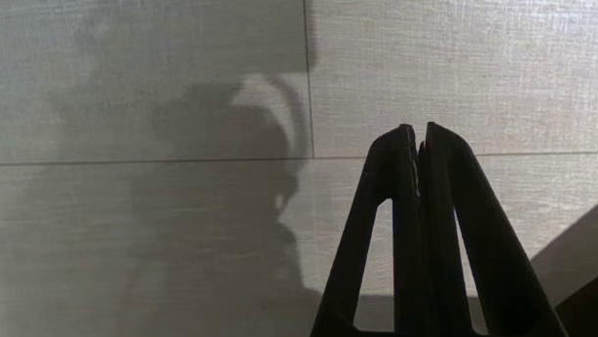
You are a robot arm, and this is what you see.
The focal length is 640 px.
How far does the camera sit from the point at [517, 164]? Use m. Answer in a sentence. From the lens, the point at [517, 164] is about 0.449 m away.
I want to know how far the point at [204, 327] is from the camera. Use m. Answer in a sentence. From where the picture was taken, the point at [204, 327] is about 0.533 m away.
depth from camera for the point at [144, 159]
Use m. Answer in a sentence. The range from the camera to the point at [144, 159] is 0.482 m.
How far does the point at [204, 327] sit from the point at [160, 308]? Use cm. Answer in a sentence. A string stretched from the point at [160, 308] to the point at [204, 327] would measure 3.9 cm.
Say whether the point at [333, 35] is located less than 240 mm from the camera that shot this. no
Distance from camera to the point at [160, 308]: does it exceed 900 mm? no
